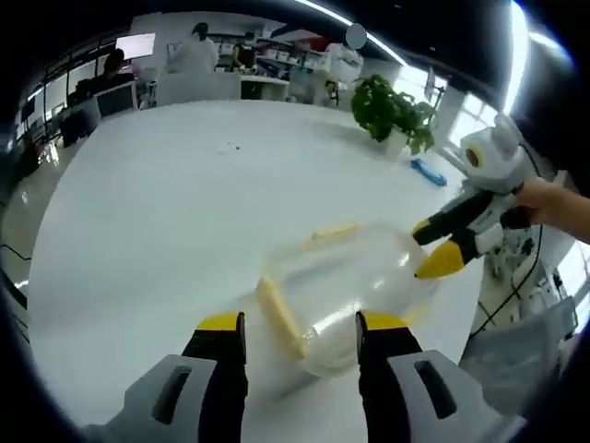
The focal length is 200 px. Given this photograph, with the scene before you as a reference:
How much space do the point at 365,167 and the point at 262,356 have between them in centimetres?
51.7

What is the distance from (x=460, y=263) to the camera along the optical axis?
134 mm

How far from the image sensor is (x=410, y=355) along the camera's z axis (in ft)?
0.179

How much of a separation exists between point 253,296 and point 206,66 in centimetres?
232.1

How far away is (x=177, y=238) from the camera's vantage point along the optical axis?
21.0 cm

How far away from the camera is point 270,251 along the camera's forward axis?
0.238 meters

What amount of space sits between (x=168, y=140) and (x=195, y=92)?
0.570 m

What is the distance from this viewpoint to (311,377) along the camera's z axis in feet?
0.462

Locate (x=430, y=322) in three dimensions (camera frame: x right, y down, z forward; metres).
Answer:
(0.188, 0.146, 0.208)

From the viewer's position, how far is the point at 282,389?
0.416 feet

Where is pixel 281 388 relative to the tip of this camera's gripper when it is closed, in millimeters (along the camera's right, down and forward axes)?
(-15, 99, 3)

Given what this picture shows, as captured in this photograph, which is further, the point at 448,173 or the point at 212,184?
the point at 448,173

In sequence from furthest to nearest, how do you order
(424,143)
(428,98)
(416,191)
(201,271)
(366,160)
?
(428,98)
(424,143)
(366,160)
(416,191)
(201,271)

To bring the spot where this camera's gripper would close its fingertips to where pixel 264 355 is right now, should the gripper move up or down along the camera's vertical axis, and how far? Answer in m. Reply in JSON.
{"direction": "down", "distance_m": 0.073}

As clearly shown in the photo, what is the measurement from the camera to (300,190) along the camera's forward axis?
0.348m

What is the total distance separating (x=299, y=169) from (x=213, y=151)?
0.194 m

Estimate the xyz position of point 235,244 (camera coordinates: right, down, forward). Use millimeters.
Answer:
(-80, 28, 231)

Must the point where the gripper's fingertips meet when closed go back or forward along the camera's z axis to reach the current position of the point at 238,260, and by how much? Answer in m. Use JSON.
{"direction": "forward", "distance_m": 0.091}

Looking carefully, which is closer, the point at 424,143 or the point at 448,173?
the point at 424,143

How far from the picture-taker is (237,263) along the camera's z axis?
212 millimetres

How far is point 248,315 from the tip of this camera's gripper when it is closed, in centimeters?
8.2

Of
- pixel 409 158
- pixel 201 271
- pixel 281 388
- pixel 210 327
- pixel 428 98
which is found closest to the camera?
pixel 210 327

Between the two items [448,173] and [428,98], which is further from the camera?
[428,98]

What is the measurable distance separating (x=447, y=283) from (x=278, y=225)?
1.053 feet

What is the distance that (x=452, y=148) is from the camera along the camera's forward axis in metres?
3.193

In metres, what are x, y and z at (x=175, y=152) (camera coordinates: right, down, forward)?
(-0.275, -0.151, 0.346)

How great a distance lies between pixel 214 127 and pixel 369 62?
6.089 m
